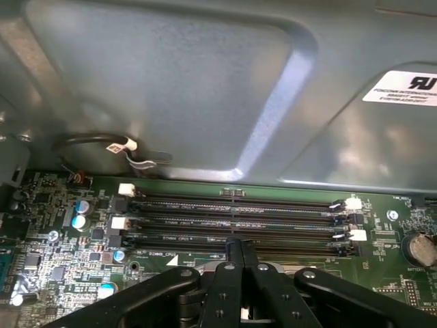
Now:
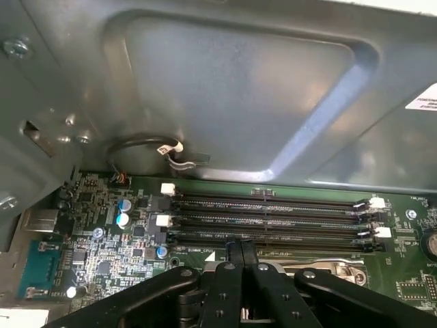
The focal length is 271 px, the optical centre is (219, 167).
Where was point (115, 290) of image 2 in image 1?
[68, 296]
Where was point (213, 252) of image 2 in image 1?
[176, 256]
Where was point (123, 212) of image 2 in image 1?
[79, 214]
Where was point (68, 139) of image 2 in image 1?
[3, 137]
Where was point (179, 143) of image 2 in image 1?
[130, 140]
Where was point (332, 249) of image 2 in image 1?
[305, 253]
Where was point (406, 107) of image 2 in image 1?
[364, 99]
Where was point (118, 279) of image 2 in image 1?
[73, 285]
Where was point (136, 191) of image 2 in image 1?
[97, 192]
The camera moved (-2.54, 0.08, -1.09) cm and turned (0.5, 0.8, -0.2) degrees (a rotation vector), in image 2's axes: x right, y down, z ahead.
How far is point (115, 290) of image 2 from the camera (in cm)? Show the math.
Match in image 1: (68, 296)
Lens distortion: small
Corrected for the turn = (68, 296) rotated by (-0.5, -0.8, 0.2) degrees = (62, 299)
Shift in x = 62 - 115 = -53 px
Pixels from centre = 62 - 219 = -157 px
Depth = (focal length * move right - pixels from centre * move ahead) / shift = (271 * (-2.54) - (-157) * (-1.09)) / (-53) = (-688.34 - 171.13) / (-53) = -859.47 / (-53) = 16.2 cm
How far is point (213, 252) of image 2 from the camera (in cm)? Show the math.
Match in image 1: (176, 256)
Lens distortion: small
Corrected for the turn = (176, 256) rotated by (-0.5, -0.8, 0.2) degrees = (172, 259)
Shift in x = 172 - 213 = -41 px
Pixels from centre = 172 - 219 = -47 px
Depth = (focal length * move right - pixels from centre * move ahead) / shift = (271 * (-2.54) - (-47) * (-1.09)) / (-41) = (-688.34 - 51.23) / (-41) = -739.57 / (-41) = 18.0 cm
